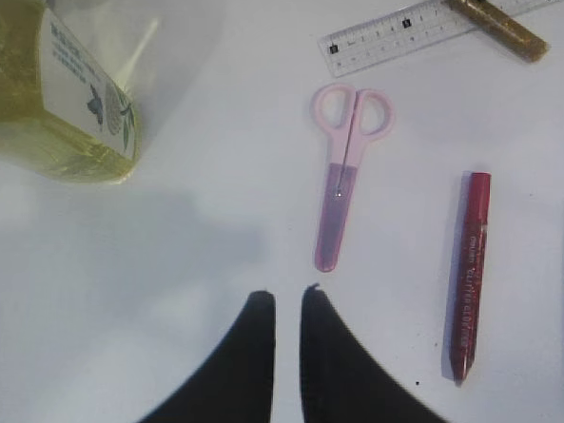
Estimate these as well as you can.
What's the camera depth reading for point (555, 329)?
29.3 cm
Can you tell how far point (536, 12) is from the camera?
31.3 cm
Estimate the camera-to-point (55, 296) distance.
29.1 cm
